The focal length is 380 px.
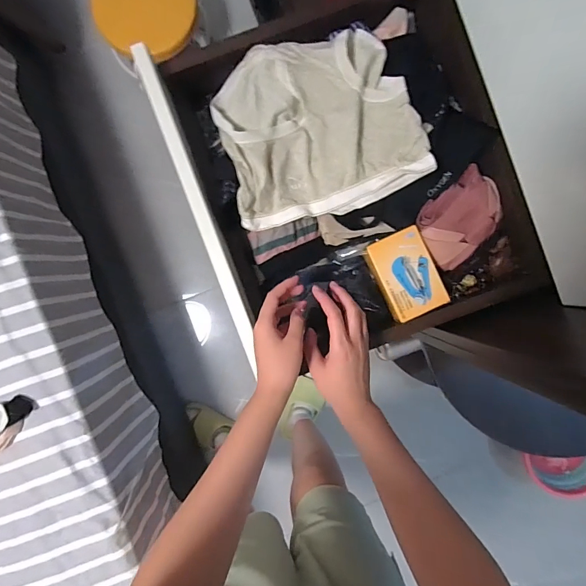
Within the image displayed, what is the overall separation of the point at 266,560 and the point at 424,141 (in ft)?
2.035

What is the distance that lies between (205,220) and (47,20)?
111.5cm

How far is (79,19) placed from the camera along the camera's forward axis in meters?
1.170

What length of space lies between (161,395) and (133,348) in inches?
6.14

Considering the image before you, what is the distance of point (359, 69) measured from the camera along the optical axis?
0.466 m

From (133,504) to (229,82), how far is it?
2.561ft

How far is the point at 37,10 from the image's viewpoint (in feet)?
3.621

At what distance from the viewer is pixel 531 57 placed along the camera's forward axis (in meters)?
0.384

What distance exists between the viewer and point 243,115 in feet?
1.654

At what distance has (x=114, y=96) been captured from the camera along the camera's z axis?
1149mm

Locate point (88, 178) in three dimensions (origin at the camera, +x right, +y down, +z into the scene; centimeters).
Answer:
(-56.8, -31.7, 105.8)

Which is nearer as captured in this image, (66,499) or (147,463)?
(66,499)

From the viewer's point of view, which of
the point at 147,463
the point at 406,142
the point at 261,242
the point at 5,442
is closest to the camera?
the point at 406,142

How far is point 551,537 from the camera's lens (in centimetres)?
127.2

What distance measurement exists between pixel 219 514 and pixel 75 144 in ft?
3.443

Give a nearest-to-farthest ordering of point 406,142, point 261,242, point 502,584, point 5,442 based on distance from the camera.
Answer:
point 502,584 → point 406,142 → point 261,242 → point 5,442

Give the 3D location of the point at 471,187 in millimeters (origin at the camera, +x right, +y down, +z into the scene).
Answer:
(244, -144, 521)

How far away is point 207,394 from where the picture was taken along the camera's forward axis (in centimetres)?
119.8

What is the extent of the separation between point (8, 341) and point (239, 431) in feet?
1.815

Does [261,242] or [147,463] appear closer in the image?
[261,242]

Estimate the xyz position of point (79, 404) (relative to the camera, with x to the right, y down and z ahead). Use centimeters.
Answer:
(-39.9, 20.9, 71.4)

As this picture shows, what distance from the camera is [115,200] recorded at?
3.675ft

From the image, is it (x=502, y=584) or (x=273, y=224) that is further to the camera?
(x=273, y=224)
